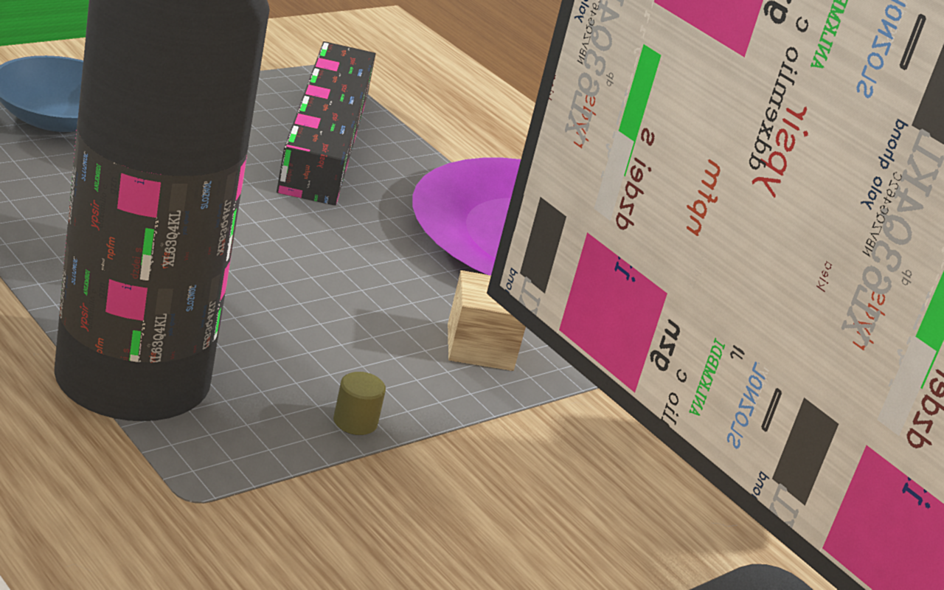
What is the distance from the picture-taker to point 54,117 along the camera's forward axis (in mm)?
1107

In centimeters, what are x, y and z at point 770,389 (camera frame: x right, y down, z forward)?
(13.9, 4.4, 75.4)

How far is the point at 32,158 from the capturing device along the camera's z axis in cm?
110.2

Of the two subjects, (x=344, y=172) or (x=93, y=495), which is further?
(x=344, y=172)

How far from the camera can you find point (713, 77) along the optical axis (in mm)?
744

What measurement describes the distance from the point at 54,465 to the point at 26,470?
0.59 inches

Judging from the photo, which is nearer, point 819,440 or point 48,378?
point 819,440

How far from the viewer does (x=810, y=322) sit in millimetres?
728

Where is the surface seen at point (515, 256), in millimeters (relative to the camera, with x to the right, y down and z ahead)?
(24, -21, 875)

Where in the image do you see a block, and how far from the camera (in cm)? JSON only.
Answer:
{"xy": [481, 327], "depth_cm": 98.9}

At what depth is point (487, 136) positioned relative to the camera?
4.212 ft

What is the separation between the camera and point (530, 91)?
308.2 centimetres

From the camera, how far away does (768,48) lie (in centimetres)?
71.6

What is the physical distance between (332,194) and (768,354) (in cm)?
45.6

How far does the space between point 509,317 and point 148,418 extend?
22.9cm

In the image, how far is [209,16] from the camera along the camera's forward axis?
771 millimetres

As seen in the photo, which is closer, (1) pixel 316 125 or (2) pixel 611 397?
(2) pixel 611 397

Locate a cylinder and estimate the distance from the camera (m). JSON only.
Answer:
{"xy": [359, 403], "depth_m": 0.906}

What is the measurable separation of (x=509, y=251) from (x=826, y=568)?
0.244m
